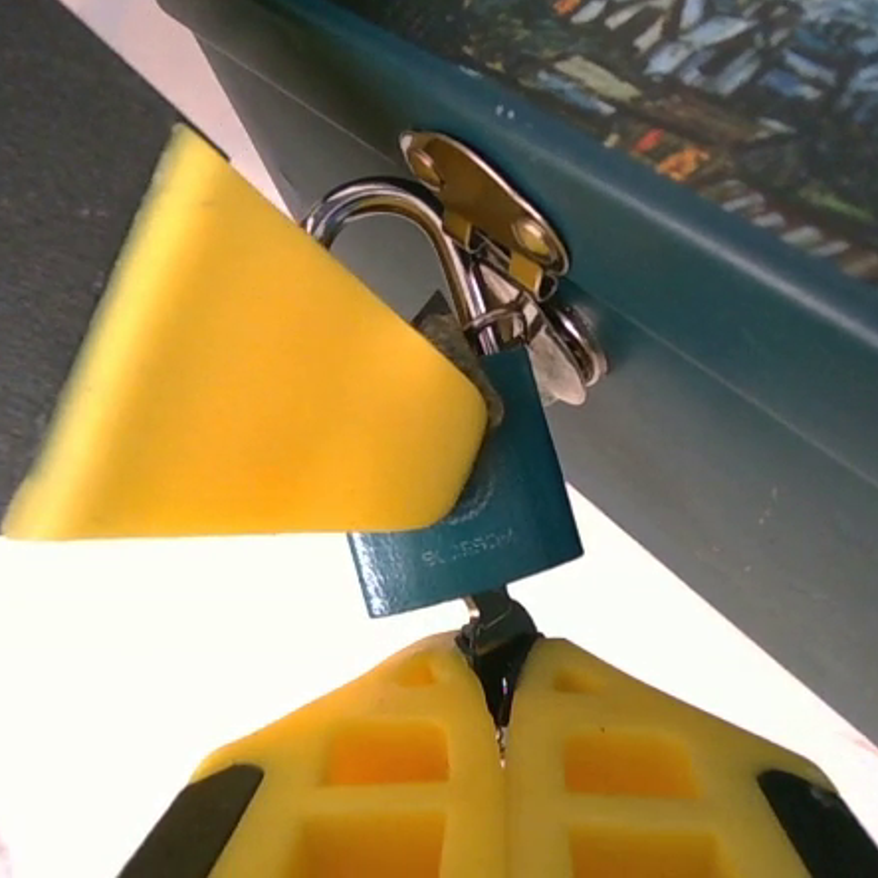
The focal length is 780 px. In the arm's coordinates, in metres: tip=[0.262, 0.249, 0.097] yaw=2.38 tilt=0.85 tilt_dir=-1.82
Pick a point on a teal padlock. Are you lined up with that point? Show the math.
Teal padlock: pixel (464, 544)
Going straight down, the gripper lands at: (699, 647)
Gap right in the image ≈ 0.002 m
Gap up in the image ≈ 0.016 m
Image right, in the arm's axes = (cos(yaw), sin(yaw)) = (cos(2.38), sin(2.38)) = (-0.724, 0.690)
Image up, in the arm's axes = (-sin(yaw), cos(yaw)) = (-0.690, -0.724)
Move = gap right * image right + gap up * image up = 0.002 * (-0.724, 0.690) + 0.016 * (-0.690, -0.724) = (-0.012, -0.010) m
Goal = tip + move = (0.262, 0.249) + (-0.012, -0.010) = (0.250, 0.239) m
Length of the move = sqrt((-0.012)^2 + (-0.010)^2) = 0.016 m
Lined up (within 0.02 m)? 0.016 < 0.02, so yes
